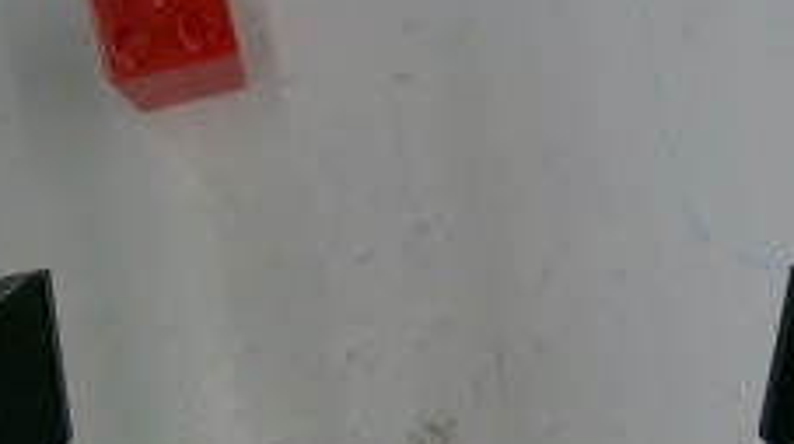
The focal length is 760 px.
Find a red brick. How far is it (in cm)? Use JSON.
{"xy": [162, 15], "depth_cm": 17.6}
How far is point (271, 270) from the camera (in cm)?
21.9
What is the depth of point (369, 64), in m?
0.222
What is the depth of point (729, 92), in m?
0.231
